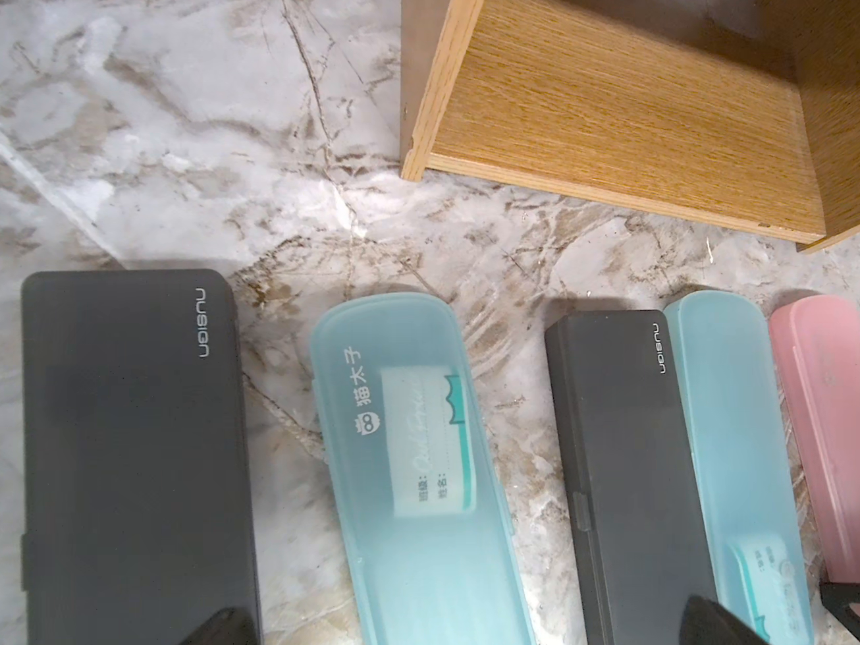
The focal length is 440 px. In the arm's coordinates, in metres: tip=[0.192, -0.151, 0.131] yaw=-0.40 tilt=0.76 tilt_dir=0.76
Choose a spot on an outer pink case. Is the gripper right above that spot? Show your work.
Outer pink case: pixel (843, 432)
Going straight down, the gripper lands at: (384, 553)
Error right in the image ≈ 0.303 m
Error up in the image ≈ 0.056 m
Image right, in the arm's axes = (cos(yaw), sin(yaw)) = (cos(-0.40), sin(-0.40)) = (0.921, -0.389)
Image up, in the arm's axes = (-sin(yaw), cos(yaw)) = (0.389, 0.921)
Move = error right · image right + error up · image up = 0.303 · (0.921, -0.389) + 0.056 · (0.389, 0.921) = (0.301, -0.066) m
New position = tip + move = (0.192, -0.151) + (0.301, -0.066) = (0.493, -0.217) m
Distance to move = √(0.301² + (-0.066)²) = 0.308 m
Lined up (within 0.02 m)? 0.308 ≥ 0.02, so no
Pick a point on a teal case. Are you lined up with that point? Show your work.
Teal case: pixel (421, 506)
Going straight down, the gripper lands at: (384, 553)
Error right in the image ≈ 0.015 m
Error up in the image ≈ 0.018 m
Image right, in the arm's axes = (cos(yaw), sin(yaw)) = (cos(-0.40), sin(-0.40)) = (0.921, -0.389)
Image up, in the arm's axes = (-sin(yaw), cos(yaw)) = (0.389, 0.921)
Move = error right · image right + error up · image up = 0.015 · (0.921, -0.389) + 0.018 · (0.389, 0.921) = (0.021, 0.011) m
New position = tip + move = (0.192, -0.151) + (0.021, 0.011) = (0.213, -0.140) m
Distance to move = √(0.021² + 0.011²) = 0.024 m
Lined up (within 0.02 m)? 0.024 ≥ 0.02, so no
